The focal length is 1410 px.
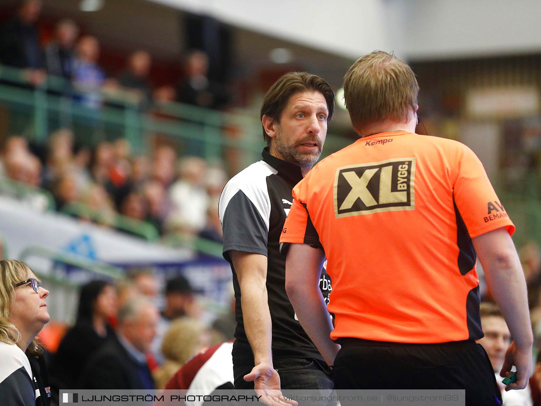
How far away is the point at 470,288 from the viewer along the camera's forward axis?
4391 millimetres

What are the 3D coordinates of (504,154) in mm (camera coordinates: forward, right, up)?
(34691, 5767, 1185)

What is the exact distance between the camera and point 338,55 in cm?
3317

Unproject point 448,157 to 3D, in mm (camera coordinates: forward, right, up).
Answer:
(4394, 556, 142)

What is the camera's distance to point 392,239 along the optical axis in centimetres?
436

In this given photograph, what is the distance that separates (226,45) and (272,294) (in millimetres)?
22071

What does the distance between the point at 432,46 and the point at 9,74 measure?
17.2m

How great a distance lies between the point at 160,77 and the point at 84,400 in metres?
26.1

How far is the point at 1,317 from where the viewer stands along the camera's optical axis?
5.95 metres

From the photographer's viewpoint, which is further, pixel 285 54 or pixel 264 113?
pixel 285 54

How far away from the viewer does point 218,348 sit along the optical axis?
25.6ft

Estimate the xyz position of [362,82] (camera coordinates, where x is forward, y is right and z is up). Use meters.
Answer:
(4.64, 0.30, 0.40)

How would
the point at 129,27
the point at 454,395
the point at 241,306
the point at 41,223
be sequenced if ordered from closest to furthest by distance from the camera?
the point at 454,395, the point at 241,306, the point at 41,223, the point at 129,27

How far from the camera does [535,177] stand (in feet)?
108

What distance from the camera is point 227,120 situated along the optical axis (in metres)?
23.7

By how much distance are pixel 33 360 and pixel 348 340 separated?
7.03 feet

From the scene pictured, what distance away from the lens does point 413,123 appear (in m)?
4.76

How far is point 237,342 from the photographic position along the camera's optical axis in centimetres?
571

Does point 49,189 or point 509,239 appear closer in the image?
point 509,239

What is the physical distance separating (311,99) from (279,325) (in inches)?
37.8

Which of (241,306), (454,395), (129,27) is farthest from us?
(129,27)

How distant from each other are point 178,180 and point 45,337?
361 inches

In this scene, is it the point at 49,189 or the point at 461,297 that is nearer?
the point at 461,297
